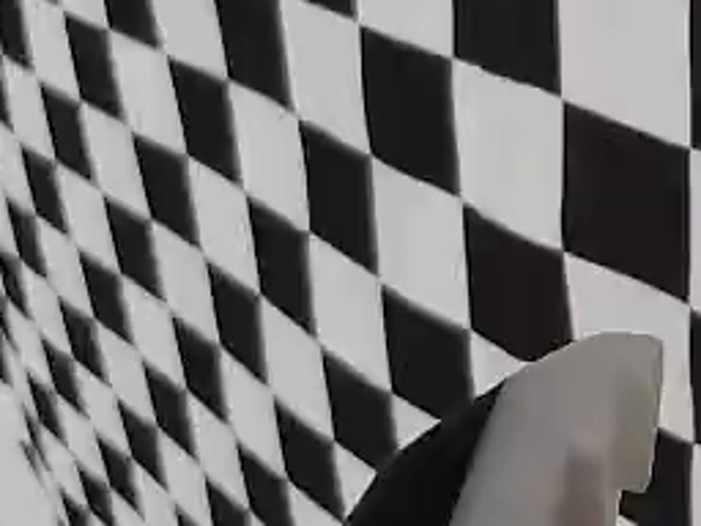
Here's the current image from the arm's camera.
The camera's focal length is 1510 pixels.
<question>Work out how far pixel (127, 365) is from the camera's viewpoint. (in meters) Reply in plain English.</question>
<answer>Relative to the camera, pixel (127, 365) sits at a depth of 0.337m.</answer>
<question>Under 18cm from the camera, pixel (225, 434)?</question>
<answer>No.</answer>
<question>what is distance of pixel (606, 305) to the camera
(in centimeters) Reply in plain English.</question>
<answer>Looking through the camera, pixel (606, 305) is about 18.3cm away.</answer>
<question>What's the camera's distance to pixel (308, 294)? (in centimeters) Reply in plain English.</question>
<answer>Pixel (308, 294) has a depth from the camera of 24.6cm.</answer>
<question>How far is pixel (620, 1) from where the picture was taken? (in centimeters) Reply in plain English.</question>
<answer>In this image, the depth of pixel (620, 1) is roughly 16.1cm.</answer>
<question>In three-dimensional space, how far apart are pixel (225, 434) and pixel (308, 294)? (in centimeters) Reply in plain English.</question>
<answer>Straight-line distance, pixel (225, 434) to pixel (308, 294): 6.5cm.</answer>
